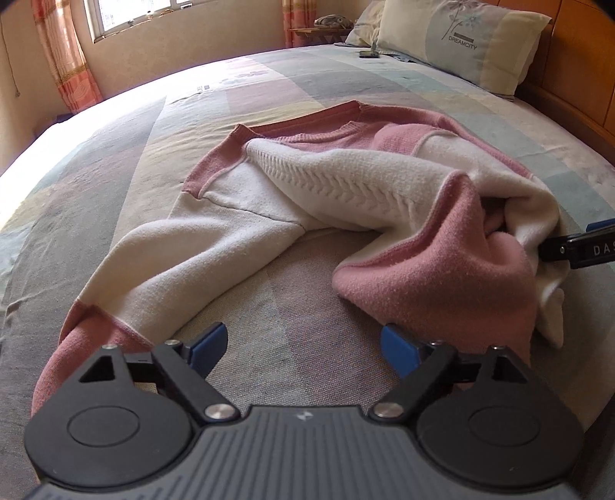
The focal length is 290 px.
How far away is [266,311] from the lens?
217 millimetres

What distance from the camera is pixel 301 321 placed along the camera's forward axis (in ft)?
0.692

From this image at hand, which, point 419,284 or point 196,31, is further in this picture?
point 196,31

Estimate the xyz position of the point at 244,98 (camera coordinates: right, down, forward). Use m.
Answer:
(-0.134, -0.358, 0.556)

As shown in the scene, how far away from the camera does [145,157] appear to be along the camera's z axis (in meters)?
0.410

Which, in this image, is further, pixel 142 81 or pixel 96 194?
pixel 142 81

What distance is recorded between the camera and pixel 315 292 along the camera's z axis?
226mm

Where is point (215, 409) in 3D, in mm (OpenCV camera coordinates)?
(-22, 37, 61)

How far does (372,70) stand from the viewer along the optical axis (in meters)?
0.695

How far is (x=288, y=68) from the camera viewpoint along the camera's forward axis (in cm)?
76.0

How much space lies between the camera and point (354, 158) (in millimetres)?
187

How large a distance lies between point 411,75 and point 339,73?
0.218 metres

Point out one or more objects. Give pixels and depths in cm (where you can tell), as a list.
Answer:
- wooden headboard (577, 69)
- pink-and-white sweater (346, 192): 19.8 cm

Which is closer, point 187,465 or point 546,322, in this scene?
point 187,465

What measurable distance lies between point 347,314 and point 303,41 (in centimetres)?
229.7

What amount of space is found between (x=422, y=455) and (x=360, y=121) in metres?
0.441

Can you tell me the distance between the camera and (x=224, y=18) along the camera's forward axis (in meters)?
1.569

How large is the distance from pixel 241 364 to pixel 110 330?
4.43 inches
